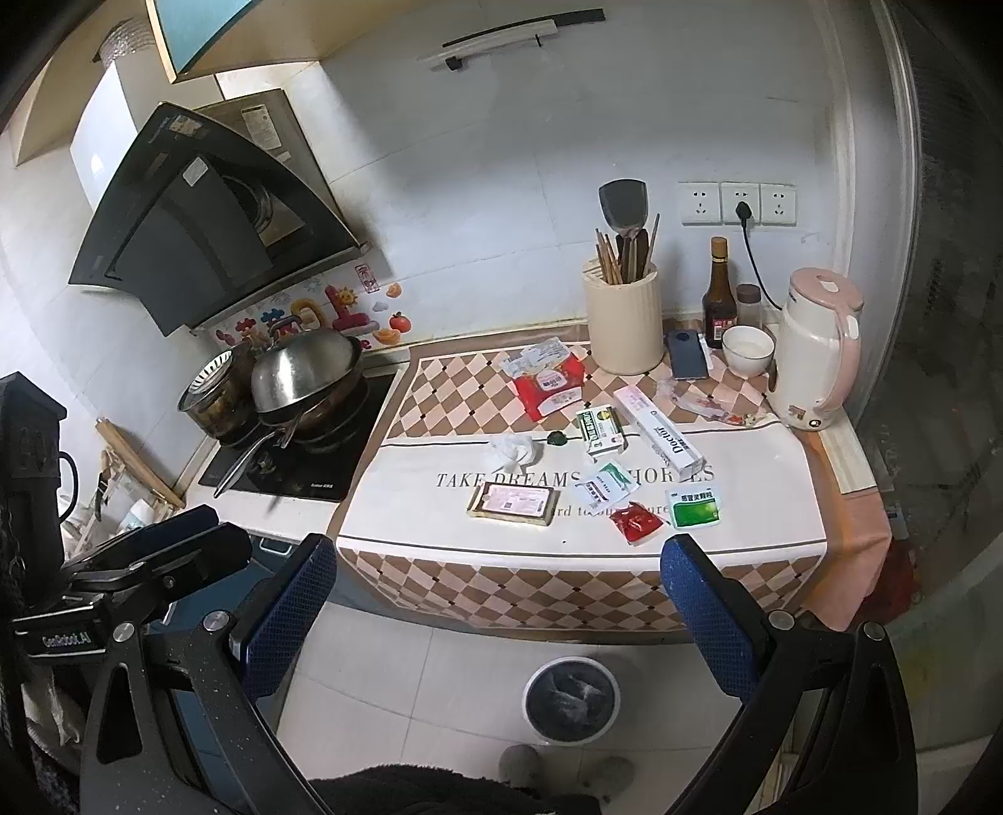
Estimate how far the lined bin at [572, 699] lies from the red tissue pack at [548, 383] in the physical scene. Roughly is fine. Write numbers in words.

Eighty-eight centimetres.

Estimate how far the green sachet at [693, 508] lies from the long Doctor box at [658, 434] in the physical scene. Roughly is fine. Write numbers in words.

Fifteen centimetres.

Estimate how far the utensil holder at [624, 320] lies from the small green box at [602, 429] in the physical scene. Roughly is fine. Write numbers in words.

Twenty centimetres.

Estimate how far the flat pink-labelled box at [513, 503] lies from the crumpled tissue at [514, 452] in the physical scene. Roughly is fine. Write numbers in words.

Ten centimetres.

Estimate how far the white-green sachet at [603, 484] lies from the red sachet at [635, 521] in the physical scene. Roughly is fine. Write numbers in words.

Nine centimetres.

